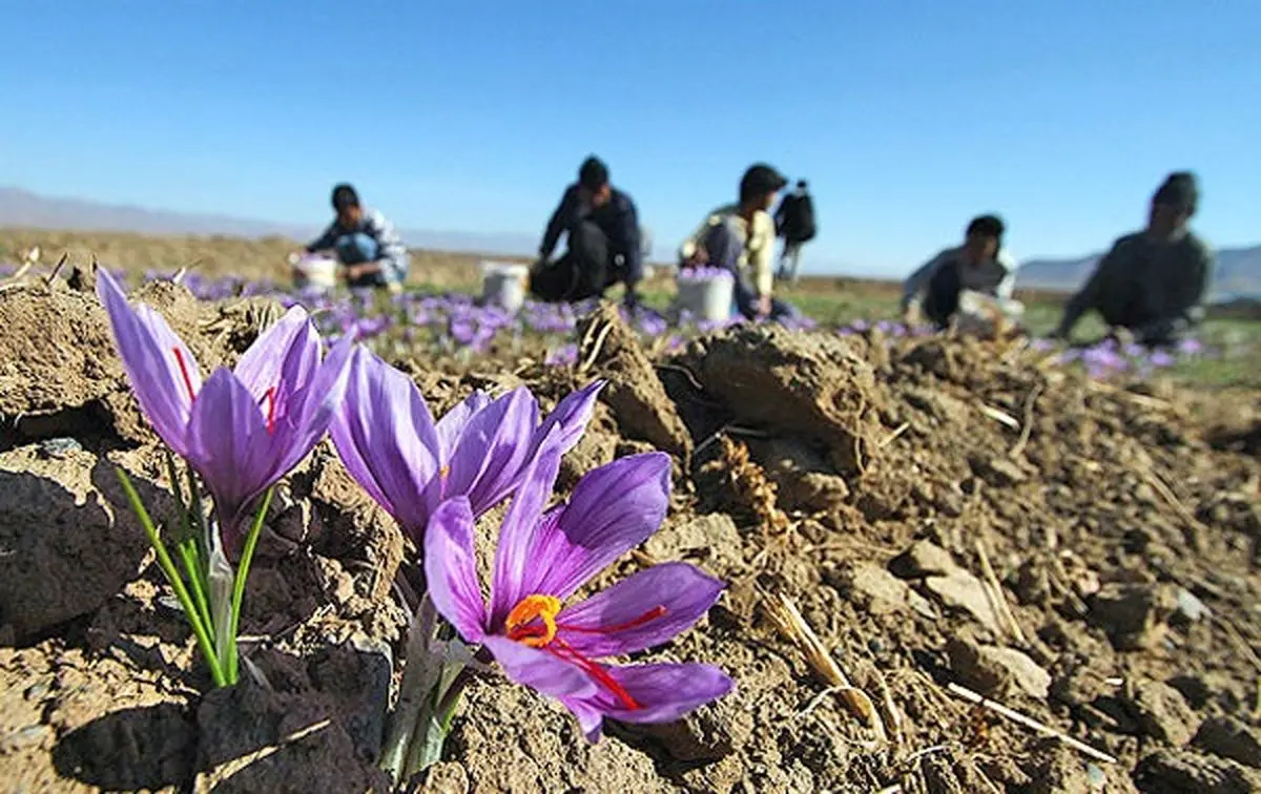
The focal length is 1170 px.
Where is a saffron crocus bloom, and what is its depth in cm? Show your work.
Position in the image: (559, 573)
Edges: (455, 498), (712, 700)
Apparent span = sqrt((712 - 455)^2 + (700 - 498)^2) = 327 px
Actual span: about 6.1 cm
Distance = focal length * actual span / apparent span = 1170 * 6.1 / 327 = 21.8 cm
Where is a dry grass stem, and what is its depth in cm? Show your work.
Position in the image: (1028, 723)
Edges: (946, 685), (1115, 763)
Apparent span = sqrt((1115 - 946)^2 + (763 - 685)^2) = 186 px
Actual span: about 5.1 cm
Distance = focal length * actual span / apparent span = 1170 * 5.1 / 186 = 32.1 cm
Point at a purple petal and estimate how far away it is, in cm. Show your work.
Position in the image: (524, 534)
Edges: (494, 629), (555, 430)
Apparent span = sqrt((555 - 494)^2 + (629 - 430)^2) = 208 px
Actual span: about 3.9 cm
Distance = focal length * actual span / apparent span = 1170 * 3.9 / 208 = 21.9 cm
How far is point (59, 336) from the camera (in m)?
0.268
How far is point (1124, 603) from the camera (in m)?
0.413
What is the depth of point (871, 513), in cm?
40.2
